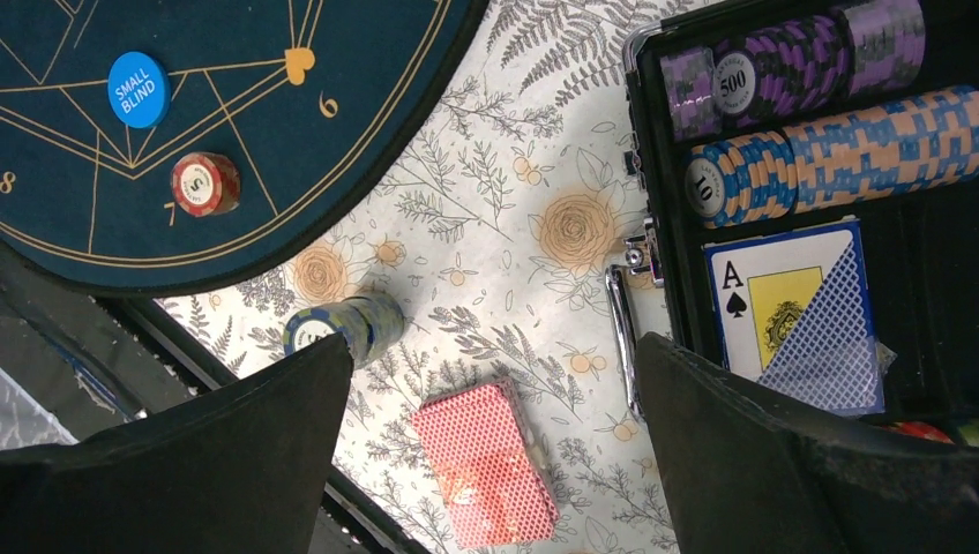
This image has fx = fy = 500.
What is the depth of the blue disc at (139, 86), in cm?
32.9
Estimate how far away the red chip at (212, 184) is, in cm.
32.8
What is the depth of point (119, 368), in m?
0.40
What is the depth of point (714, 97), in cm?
21.3
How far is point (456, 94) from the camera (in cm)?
28.9
